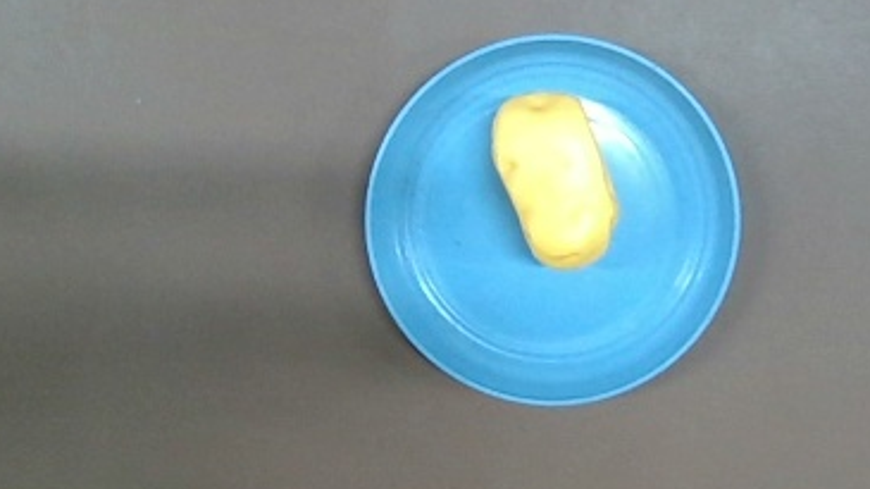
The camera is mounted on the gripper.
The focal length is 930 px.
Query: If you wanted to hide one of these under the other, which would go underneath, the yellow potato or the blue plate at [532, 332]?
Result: The yellow potato
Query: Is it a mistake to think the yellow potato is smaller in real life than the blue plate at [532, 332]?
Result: No
